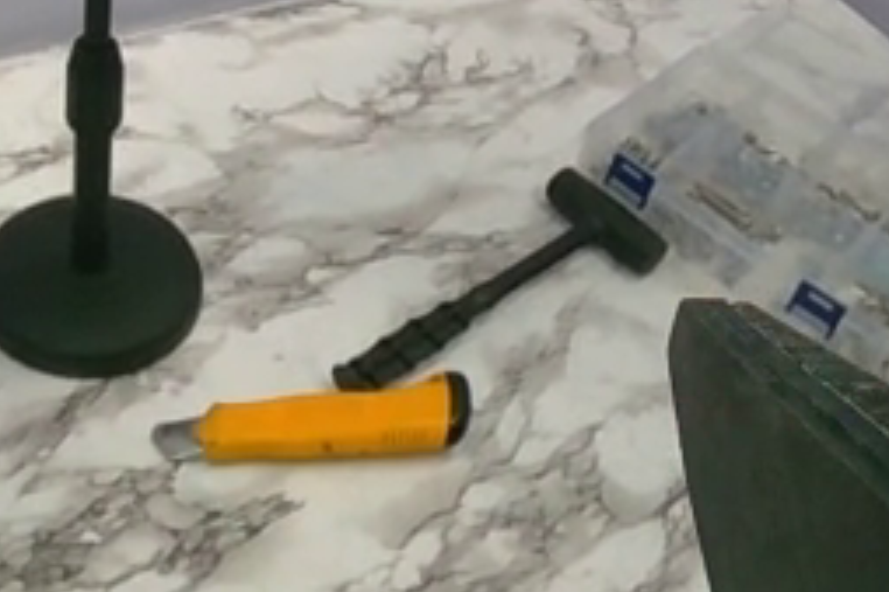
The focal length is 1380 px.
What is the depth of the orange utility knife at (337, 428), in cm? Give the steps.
Physical size ≈ 13.7 cm
Edges: (167, 453), (469, 409)
Size in the image = sqrt((469 - 167)^2 + (453 - 409)^2) = 305 px
Depth = focal length * physical size / size in the image = 1380 * 13.7 / 305 = 62.0 cm
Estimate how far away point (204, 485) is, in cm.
60.0
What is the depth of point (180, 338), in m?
0.65
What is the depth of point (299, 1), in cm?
87.5
